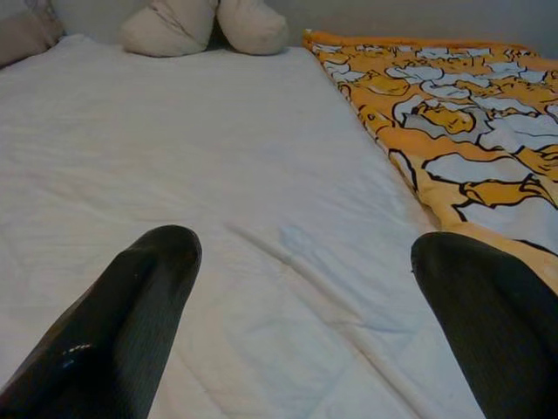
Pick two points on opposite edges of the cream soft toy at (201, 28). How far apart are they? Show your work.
Physical size ≈ 43.1 cm
Endpoints: (121, 28), (287, 28)
Size in pixels = 287 - 121 = 166 px
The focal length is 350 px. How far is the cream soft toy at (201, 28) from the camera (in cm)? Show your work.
Distance = focal length * physical size / size in pixels = 350 * 43.1 / 166 = 90.9 cm
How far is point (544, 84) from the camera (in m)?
0.806
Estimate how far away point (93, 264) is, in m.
0.322
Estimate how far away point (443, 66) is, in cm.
90.0
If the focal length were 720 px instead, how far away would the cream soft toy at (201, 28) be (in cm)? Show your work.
Distance = focal length * physical size / size in pixels = 720 * 43.1 / 166 = 186.9 cm
